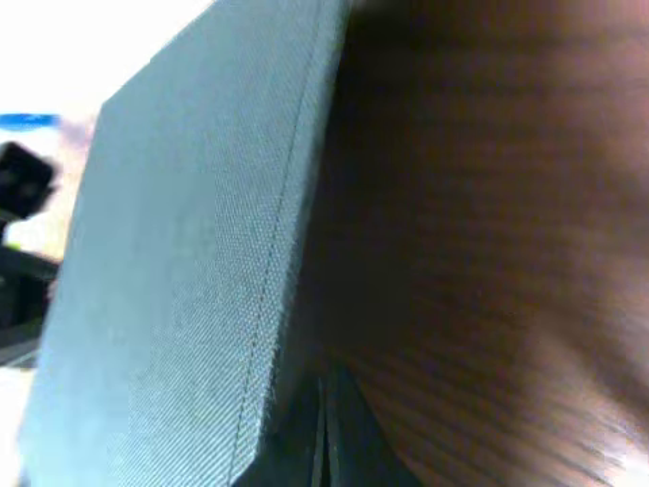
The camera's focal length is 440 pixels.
pixel [34, 202] camera distance: 10.6 inches
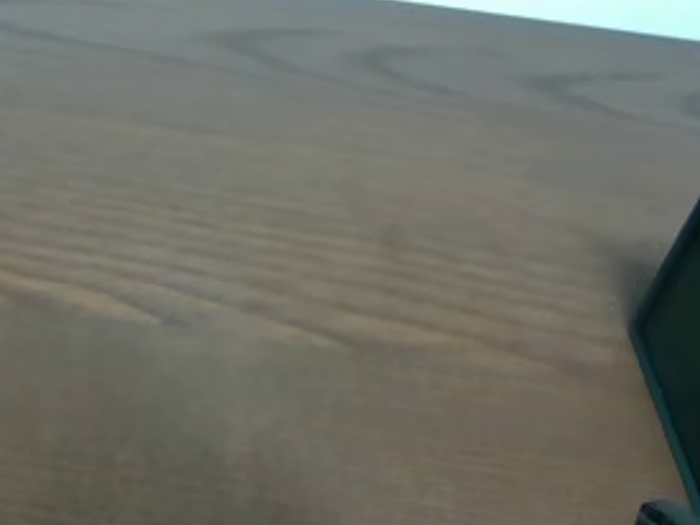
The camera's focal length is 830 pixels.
pixel [592, 437] camera distance: 12.6 inches
